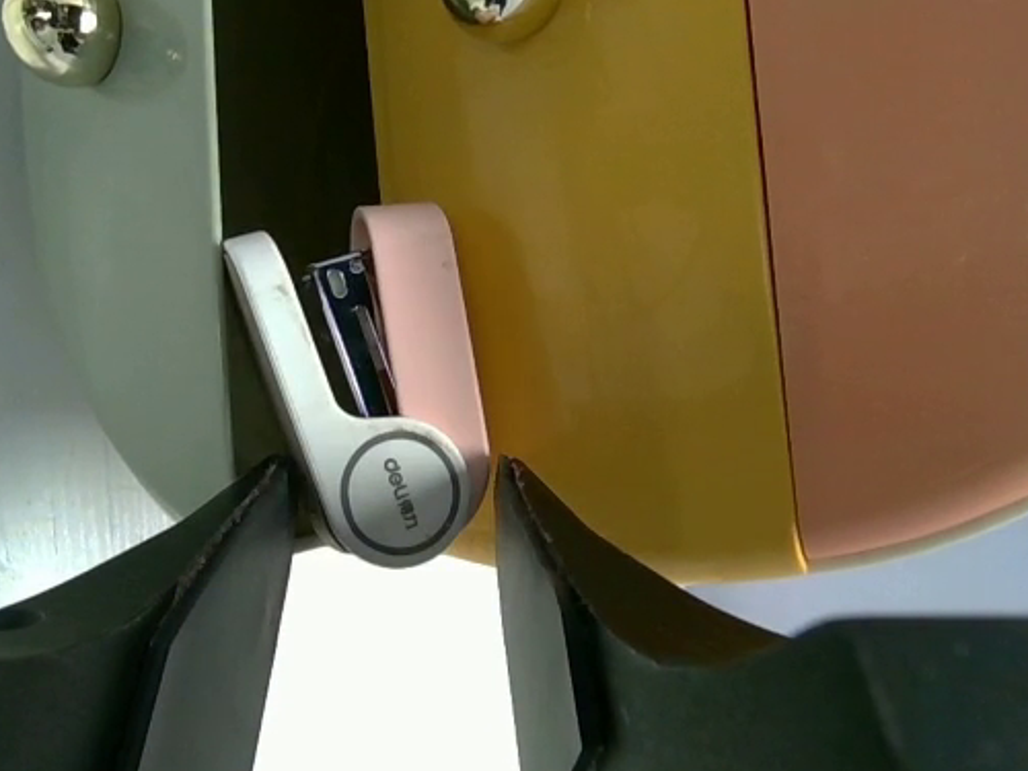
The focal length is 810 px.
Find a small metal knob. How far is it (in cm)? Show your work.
Pixel: (58, 15)
Edge pixels: (3, 26), (120, 26)
Apparent span = 120 - 3 = 117 px
Real span ≈ 2.2 cm
Distance = focal length × real span / apparent span = 810 × 2.2 / 117 = 15.2 cm
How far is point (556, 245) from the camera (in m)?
0.148
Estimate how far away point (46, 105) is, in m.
0.175
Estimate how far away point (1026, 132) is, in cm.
10.7
